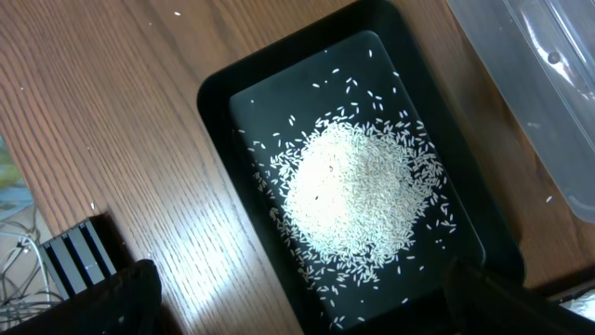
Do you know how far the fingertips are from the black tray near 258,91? 8.8 inches
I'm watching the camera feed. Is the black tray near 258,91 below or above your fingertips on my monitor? above
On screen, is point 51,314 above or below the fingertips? below
